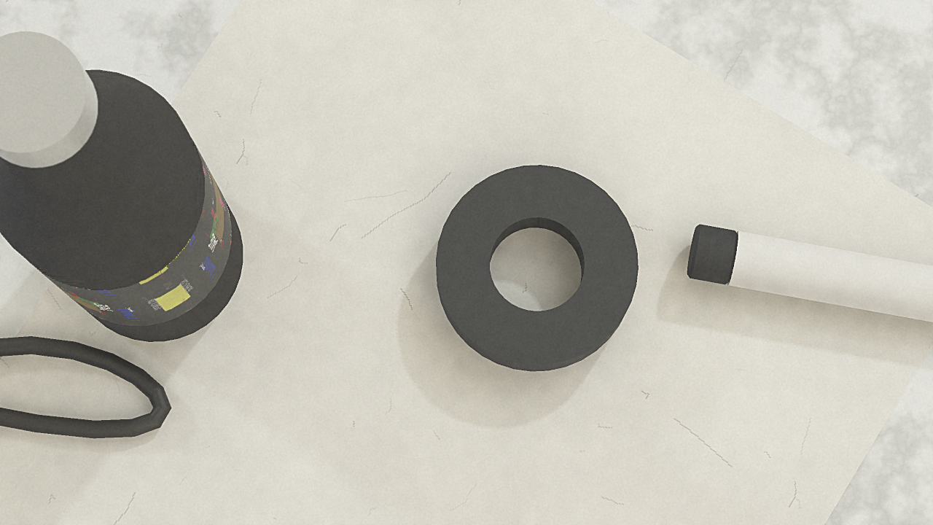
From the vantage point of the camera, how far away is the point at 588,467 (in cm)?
73.5

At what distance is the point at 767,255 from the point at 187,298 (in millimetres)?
195

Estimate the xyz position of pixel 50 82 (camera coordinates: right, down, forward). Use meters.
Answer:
(-0.100, -0.043, 0.519)

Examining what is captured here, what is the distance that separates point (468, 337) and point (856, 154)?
0.152 meters

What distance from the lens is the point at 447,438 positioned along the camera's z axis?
73.6cm

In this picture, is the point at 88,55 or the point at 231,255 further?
the point at 88,55

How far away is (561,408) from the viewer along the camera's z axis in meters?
0.738

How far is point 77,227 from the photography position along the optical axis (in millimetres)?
581

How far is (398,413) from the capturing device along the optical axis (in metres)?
0.737

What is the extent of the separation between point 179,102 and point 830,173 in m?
0.228

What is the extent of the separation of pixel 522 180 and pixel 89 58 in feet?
0.525

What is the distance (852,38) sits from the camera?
760mm

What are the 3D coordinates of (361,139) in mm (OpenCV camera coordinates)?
(-37, -43, 753)

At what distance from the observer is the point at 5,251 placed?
747 millimetres

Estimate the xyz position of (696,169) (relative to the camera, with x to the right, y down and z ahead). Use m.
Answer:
(0.080, -0.032, 0.752)

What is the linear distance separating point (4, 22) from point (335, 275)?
148 millimetres

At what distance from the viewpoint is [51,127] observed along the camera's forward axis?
1.696 ft

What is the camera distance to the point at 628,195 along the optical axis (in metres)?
0.750

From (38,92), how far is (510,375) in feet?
0.863
